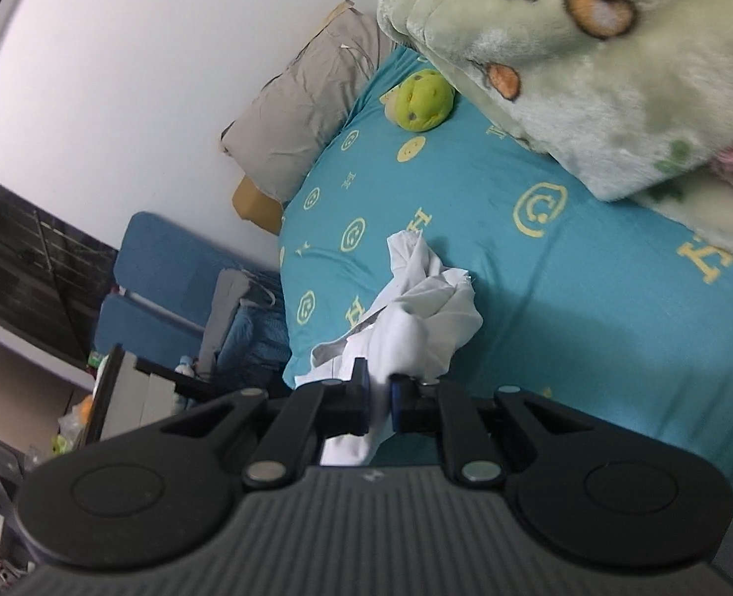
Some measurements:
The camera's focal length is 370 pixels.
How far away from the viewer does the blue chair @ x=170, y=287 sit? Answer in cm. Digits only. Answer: 141.8
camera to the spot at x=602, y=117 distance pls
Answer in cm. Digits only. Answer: 20.1
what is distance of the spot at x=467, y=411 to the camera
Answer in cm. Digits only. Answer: 8.0
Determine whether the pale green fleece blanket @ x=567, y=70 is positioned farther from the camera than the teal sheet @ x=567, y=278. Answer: no
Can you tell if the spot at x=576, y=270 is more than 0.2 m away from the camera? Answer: yes
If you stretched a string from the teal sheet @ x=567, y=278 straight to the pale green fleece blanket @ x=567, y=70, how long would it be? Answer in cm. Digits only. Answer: 18.6
